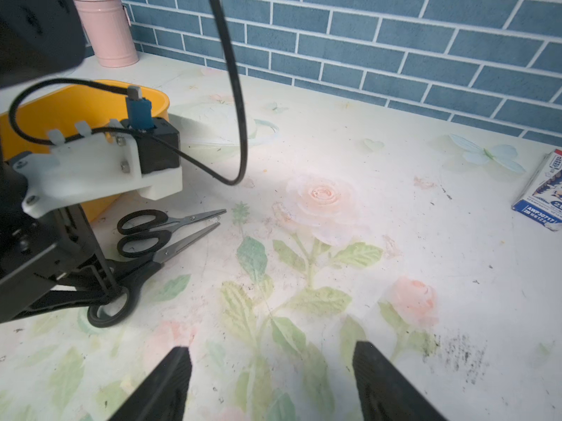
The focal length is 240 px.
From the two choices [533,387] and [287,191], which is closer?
[533,387]

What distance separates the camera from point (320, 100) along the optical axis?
52.0 centimetres

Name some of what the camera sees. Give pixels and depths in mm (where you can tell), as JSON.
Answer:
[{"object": "shorter scissors", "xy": [158, 221], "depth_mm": 265}, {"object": "pencil carton", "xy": [552, 190]}, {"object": "longer scissors", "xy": [177, 248], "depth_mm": 247}]

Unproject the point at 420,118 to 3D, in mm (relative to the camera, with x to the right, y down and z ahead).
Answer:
(274, -168, 492)

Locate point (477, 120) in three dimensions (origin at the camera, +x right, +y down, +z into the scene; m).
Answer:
(0.391, -0.167, 0.506)

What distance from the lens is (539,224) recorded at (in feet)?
1.061

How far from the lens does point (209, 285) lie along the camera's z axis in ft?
0.732

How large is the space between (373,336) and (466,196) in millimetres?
254

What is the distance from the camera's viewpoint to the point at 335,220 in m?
0.293

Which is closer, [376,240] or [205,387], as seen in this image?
[205,387]

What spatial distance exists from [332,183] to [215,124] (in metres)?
0.235

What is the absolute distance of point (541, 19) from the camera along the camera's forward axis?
39.8cm

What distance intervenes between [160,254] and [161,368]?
184 millimetres

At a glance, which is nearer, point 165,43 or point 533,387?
point 533,387

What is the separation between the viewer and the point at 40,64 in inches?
2.98

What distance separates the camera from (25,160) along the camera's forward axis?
0.389ft

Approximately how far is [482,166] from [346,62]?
0.314 m

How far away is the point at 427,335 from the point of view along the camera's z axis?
0.213 m
